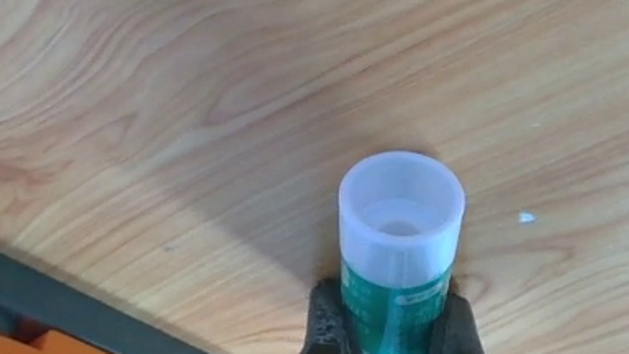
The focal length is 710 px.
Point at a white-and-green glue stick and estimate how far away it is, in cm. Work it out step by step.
Position in the image: (398, 190)
Opposite edges: (343, 295), (446, 295)
Apparent span = 446 − 343 = 103 px
True span ≈ 1.8 cm
Depth = focal length × true span / apparent span = 710 × 1.8 / 103 = 12.4 cm
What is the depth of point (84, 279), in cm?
14.6
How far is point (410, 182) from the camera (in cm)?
11.4
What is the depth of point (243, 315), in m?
0.157
